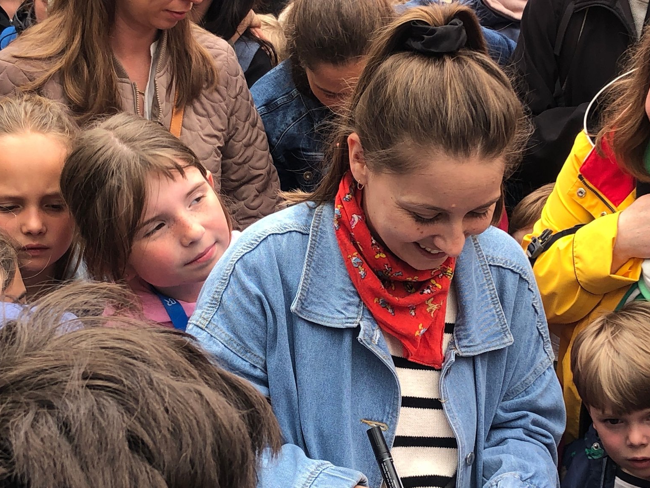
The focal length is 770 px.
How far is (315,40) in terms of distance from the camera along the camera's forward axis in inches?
117

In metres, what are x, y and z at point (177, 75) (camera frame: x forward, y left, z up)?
(2.74, 0.52, 0.59)

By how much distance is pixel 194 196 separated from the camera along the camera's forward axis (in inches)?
82.8

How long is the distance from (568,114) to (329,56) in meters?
0.93

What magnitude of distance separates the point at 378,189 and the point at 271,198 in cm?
140

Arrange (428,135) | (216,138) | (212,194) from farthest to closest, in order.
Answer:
(216,138) > (212,194) > (428,135)

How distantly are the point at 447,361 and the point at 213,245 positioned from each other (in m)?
0.75

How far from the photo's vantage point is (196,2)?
2.71m

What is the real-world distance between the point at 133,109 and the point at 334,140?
1.14 metres

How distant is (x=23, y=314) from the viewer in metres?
1.02

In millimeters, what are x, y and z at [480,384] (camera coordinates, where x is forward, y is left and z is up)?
(1712, -346, -312)

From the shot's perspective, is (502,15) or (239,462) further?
(502,15)

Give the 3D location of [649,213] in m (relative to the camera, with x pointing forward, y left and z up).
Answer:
(2.14, -0.91, 0.09)

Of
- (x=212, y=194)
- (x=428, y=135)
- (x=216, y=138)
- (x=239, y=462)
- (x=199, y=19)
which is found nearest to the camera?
(x=239, y=462)

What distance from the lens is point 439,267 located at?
167 centimetres

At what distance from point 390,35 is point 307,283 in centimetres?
54

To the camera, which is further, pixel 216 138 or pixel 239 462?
pixel 216 138

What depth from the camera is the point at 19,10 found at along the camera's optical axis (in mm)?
3532

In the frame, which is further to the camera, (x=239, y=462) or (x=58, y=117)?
(x=58, y=117)

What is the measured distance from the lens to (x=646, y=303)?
2.18m

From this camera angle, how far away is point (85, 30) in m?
2.60

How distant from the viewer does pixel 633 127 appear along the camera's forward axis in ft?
7.20

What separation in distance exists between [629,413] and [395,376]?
0.94 metres
